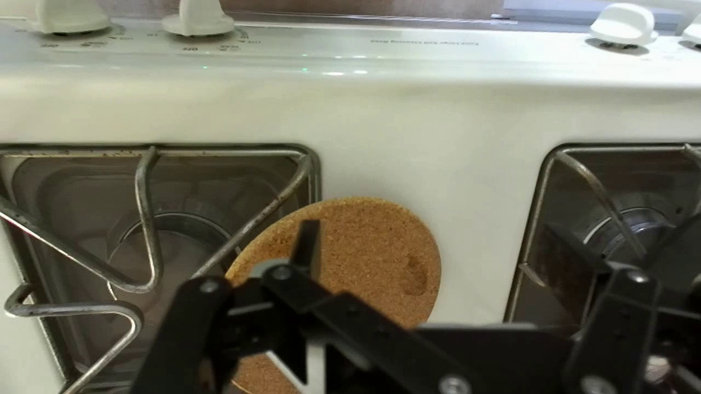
The distance from the camera to the cork trivet at (377, 257) is 29 centimetres.
The point at (73, 50) and the cork trivet at (377, 257) are 24 centimetres apart.
The camera is separated from the point at (80, 45) by 26 centimetres.
The point at (30, 269) lies at a distance from the point at (383, 269) of about 26 centimetres.
